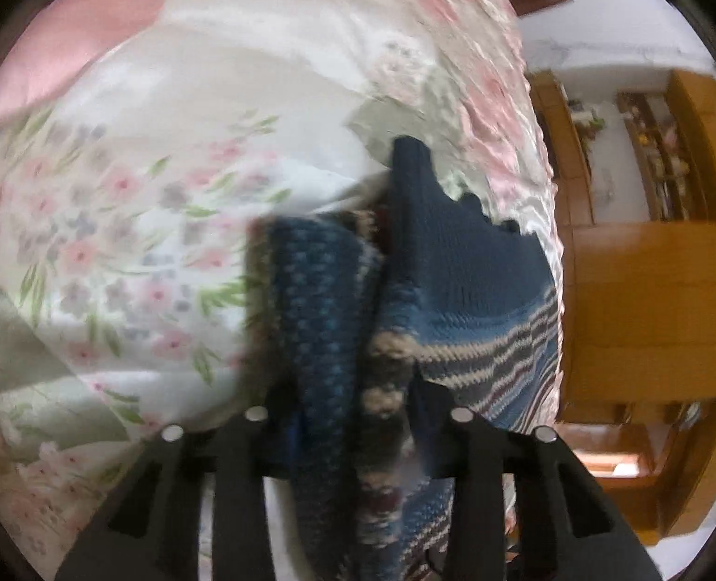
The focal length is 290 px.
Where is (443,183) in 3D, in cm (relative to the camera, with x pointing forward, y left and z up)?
(19.3, -6.3, 7.9)

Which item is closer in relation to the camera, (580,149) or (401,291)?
(401,291)

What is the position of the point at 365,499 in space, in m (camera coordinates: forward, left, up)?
(0.078, -0.002, -0.072)

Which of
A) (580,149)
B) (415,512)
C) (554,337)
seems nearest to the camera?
(415,512)

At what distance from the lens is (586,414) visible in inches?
51.41

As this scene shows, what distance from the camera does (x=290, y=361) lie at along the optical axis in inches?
3.29

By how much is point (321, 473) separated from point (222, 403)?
0.04m

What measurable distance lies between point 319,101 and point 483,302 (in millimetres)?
163

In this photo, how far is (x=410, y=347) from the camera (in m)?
0.10

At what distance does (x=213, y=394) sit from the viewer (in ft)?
0.23

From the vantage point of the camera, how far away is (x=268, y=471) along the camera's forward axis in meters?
0.06

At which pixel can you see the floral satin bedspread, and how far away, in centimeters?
[181, 141], 5.7 centimeters

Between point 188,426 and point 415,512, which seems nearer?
point 188,426

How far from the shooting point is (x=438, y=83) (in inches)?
6.74

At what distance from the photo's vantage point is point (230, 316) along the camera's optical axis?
0.07 m

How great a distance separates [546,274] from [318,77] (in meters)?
0.44

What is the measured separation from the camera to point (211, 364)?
70 millimetres

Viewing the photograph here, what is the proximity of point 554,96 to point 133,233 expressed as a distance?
2.33 meters
